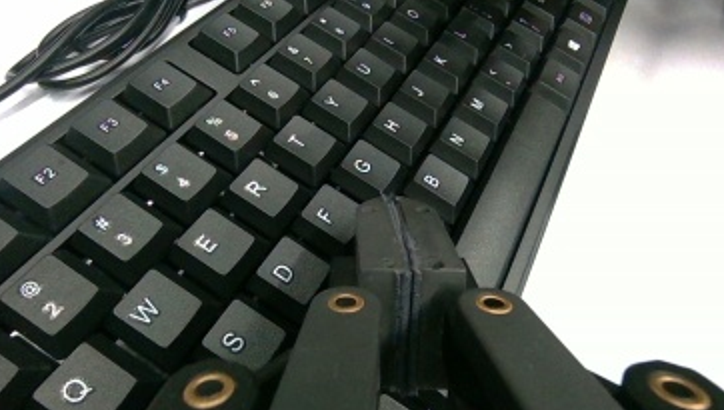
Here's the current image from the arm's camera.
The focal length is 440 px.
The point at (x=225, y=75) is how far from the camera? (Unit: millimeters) 131 mm.
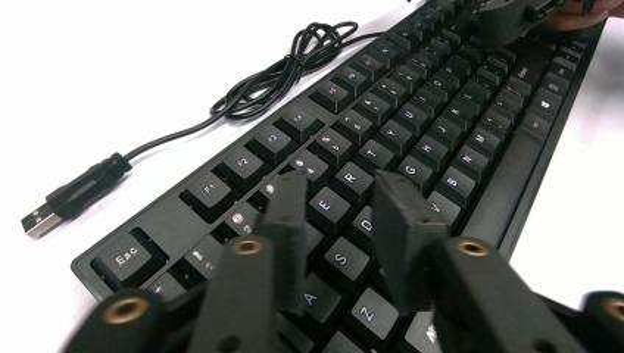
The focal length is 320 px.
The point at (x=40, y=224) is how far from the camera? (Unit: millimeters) 130 mm.
